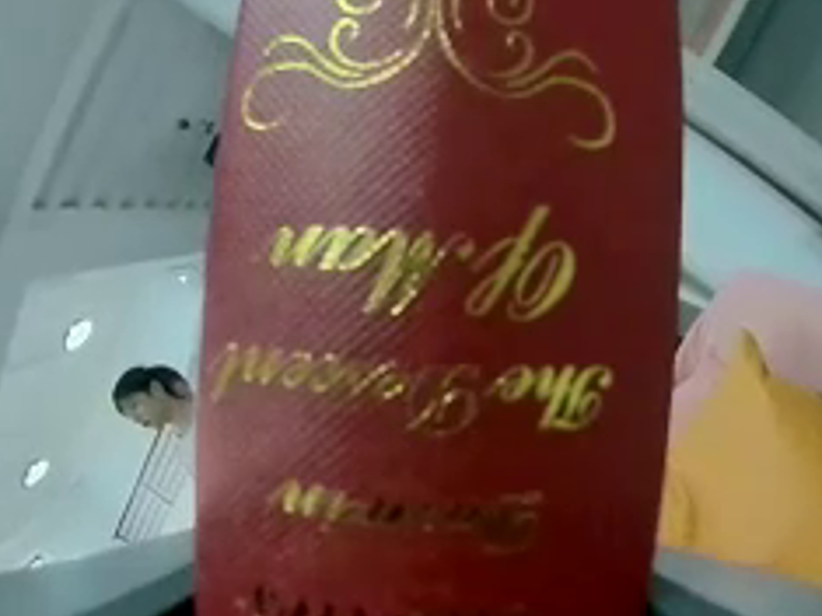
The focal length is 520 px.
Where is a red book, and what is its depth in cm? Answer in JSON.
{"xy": [442, 288], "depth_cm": 5.8}
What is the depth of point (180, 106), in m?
2.675
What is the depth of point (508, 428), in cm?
6.0
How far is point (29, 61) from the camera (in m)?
1.560
